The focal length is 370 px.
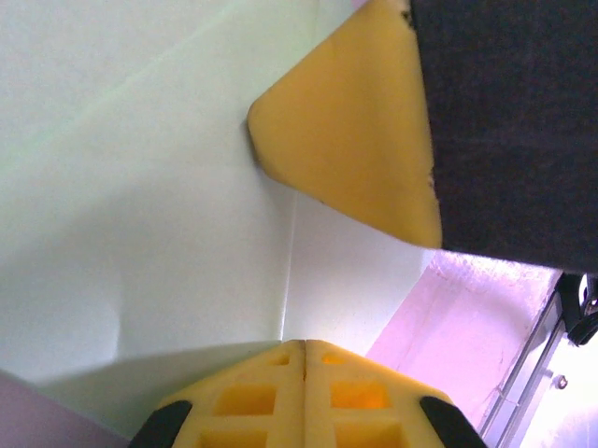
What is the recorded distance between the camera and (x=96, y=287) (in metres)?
0.06

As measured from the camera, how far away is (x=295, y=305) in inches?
3.66

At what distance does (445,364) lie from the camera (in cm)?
14.7

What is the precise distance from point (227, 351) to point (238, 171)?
4.0 cm

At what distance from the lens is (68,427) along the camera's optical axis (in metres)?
0.06

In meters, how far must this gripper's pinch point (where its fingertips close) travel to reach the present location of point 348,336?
0.02

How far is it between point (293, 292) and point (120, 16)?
6.7 cm

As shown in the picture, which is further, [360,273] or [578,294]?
[578,294]

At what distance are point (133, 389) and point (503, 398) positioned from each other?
0.20 metres

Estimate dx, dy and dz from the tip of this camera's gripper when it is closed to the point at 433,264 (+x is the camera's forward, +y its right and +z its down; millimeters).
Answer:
(36, 46, -20)

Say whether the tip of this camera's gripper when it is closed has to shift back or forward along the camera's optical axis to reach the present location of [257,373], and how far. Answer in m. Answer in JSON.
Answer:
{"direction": "back", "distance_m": 0.020}

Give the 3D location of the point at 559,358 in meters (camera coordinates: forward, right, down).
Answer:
(0.244, 0.175, 0.091)

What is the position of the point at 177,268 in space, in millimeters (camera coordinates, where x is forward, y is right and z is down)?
(70, -23, 9)

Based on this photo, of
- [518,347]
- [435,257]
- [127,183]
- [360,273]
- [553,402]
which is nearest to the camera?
[127,183]

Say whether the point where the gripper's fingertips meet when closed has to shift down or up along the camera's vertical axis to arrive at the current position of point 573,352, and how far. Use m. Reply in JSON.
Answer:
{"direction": "down", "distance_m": 0.057}

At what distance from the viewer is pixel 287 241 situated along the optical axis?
0.09 meters

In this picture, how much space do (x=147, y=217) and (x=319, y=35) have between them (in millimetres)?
55

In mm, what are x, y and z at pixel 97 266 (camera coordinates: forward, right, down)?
(62, -34, 7)

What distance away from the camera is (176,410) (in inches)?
2.41

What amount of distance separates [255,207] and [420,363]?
0.10 metres

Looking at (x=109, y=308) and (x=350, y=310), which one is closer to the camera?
(x=109, y=308)

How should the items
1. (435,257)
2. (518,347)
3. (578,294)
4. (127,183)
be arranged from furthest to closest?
(578,294) → (518,347) → (435,257) → (127,183)

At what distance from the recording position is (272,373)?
0.242ft

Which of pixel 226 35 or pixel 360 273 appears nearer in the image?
pixel 226 35

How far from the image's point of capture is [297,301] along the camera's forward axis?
0.306 feet

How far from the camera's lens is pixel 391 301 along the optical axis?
0.386 ft
